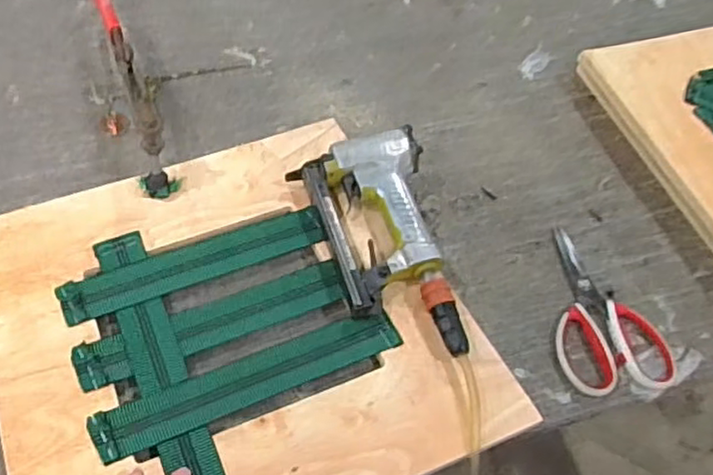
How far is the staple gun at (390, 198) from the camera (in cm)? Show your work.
Opposite edges: (397, 128), (455, 357)
Real span: about 23.6 cm
Span in the image = sqrt((455 - 397)^2 + (357 - 128)^2) = 236 px
Focal length: about 660 px
Distance from the camera = focal length * real span / span in the image = 660 * 23.6 / 236 = 66.0 cm
